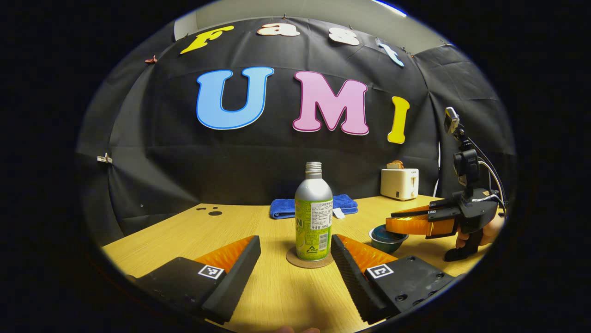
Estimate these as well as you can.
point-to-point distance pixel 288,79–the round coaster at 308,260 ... 69.3 cm
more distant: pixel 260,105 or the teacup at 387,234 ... pixel 260,105
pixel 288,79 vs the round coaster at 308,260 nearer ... the round coaster at 308,260
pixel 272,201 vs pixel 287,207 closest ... pixel 287,207
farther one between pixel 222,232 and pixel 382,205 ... pixel 382,205
